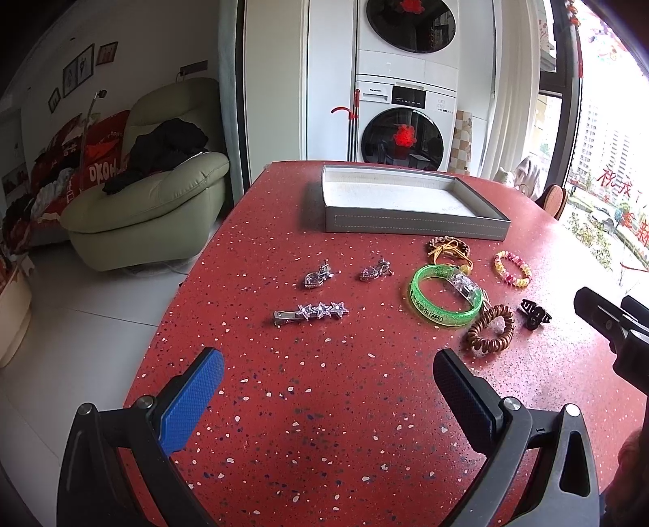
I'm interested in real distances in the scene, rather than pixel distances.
Going straight from point x=459, y=99 to point x=474, y=136 covers 27.9 cm.
When point x=285, y=148 and point x=474, y=136 are compared by camera distance, the farther is point x=474, y=136.
The estimated depth of point x=459, y=99 from the camera is 112.6 cm.
The distance from the camera to point x=326, y=116 is 119.1 cm.
The range from the camera to point x=161, y=103 is 101.5 cm.
Point x=269, y=360 appears at a camera distance of 18.1 cm.
